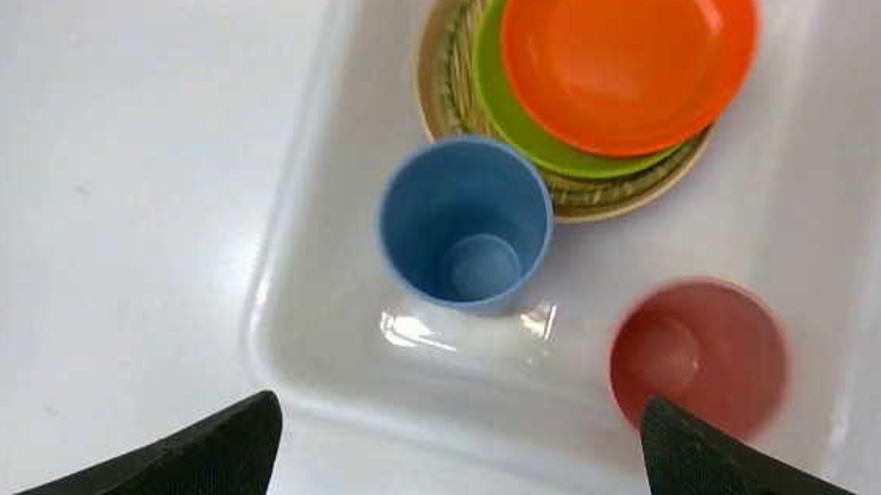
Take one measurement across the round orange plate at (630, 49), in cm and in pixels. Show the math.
Physical span: about 14.7 cm
Opposite edges: (503, 56), (751, 56)
Span in the image = 751 - 503 = 248 px
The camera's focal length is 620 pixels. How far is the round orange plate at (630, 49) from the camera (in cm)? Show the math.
Depth = focal length * physical span / span in the image = 620 * 14.7 / 248 = 36.8 cm
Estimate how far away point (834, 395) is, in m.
0.410
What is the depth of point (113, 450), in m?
0.463
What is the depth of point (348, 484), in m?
0.444
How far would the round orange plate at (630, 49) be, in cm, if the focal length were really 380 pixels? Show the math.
Depth = focal length * physical span / span in the image = 380 * 14.7 / 248 = 22.5 cm
